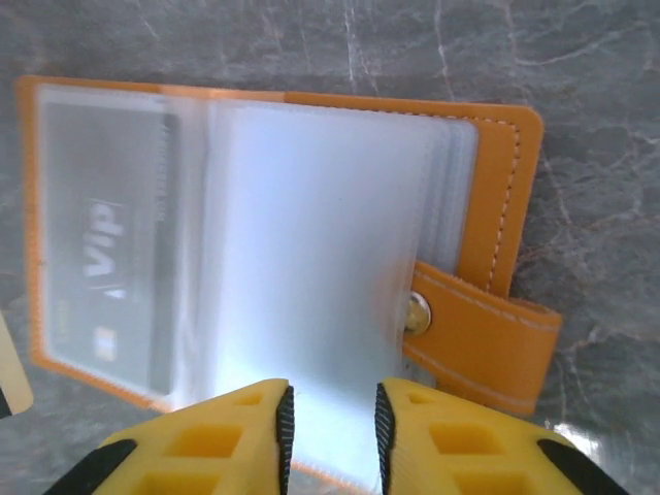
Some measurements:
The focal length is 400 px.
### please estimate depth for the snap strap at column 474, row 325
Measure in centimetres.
8cm

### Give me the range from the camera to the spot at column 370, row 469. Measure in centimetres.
10cm

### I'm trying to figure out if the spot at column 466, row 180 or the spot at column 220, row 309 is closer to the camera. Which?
The spot at column 466, row 180

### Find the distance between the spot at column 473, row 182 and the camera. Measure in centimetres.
8cm

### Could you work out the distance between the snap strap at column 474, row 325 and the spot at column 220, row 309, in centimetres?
7cm

